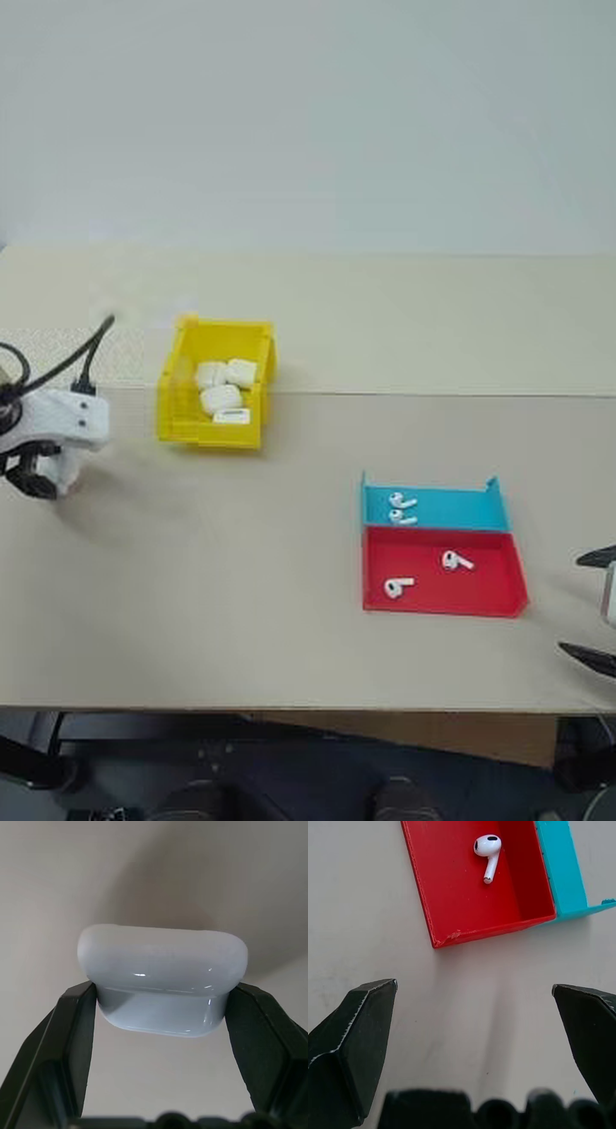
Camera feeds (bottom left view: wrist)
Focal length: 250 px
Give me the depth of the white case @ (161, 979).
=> 3in
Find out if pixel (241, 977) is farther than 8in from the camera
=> no
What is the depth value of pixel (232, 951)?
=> 3in
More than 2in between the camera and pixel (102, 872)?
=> yes
